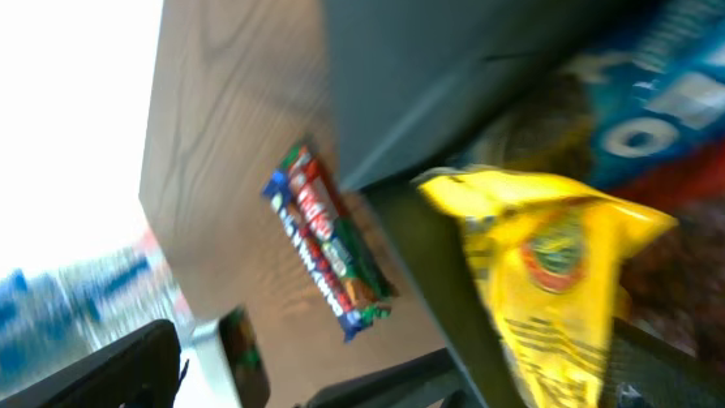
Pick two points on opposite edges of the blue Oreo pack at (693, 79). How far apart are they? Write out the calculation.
Actual size ≈ 4.1 cm
Opposite edges: (661, 8), (720, 137)
Apparent size = √((720 − 661)² + (137 − 8)²) = 142 px
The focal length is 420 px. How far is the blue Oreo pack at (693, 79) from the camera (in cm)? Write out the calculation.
Depth = focal length × actual size ÷ apparent size = 420 × 4.1 ÷ 142 = 12.1 cm
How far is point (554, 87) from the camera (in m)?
0.142
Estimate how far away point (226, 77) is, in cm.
39.1
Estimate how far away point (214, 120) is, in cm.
44.1
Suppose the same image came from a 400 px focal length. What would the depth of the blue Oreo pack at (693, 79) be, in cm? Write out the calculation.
Depth = focal length × actual size ÷ apparent size = 400 × 4.1 ÷ 142 = 11.5 cm
